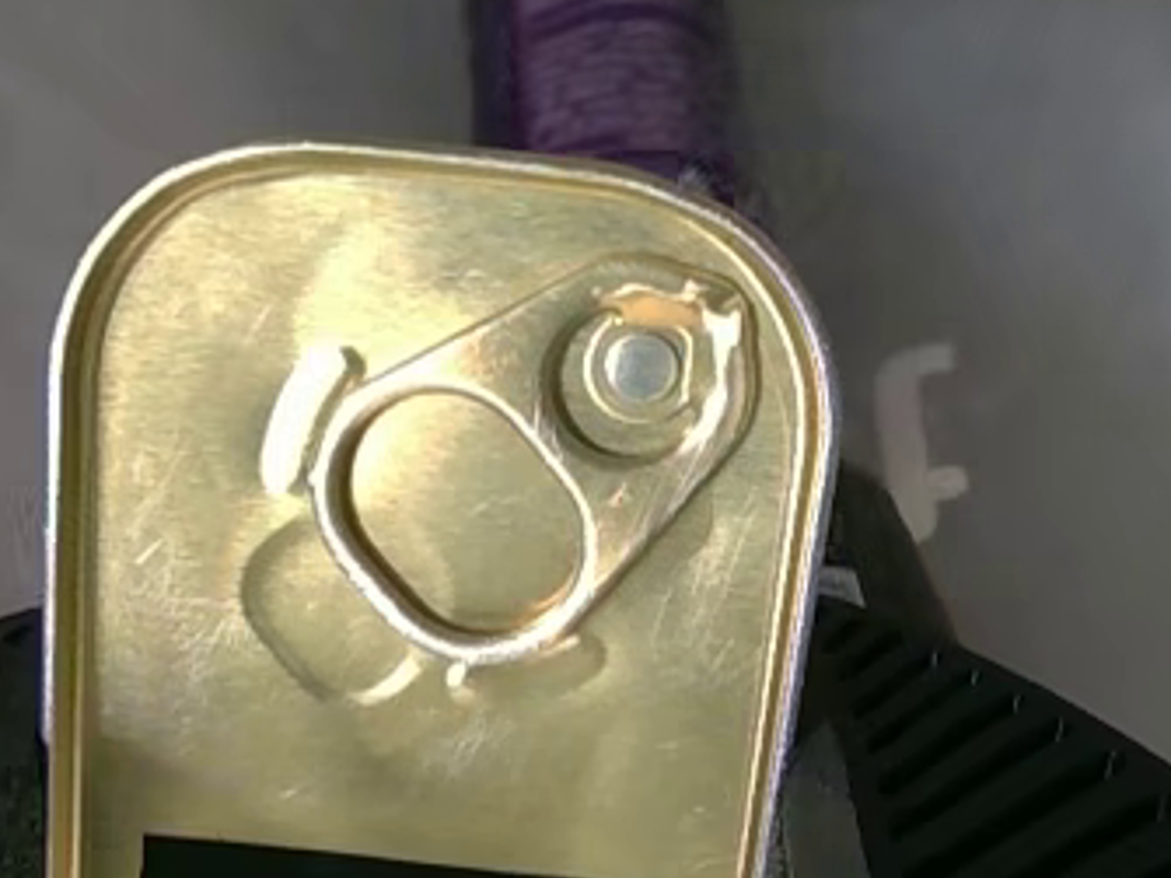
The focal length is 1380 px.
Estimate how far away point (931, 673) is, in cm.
10.2
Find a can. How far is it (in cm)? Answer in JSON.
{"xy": [445, 439], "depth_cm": 9.5}
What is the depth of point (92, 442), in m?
0.097
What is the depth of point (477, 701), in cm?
9.8
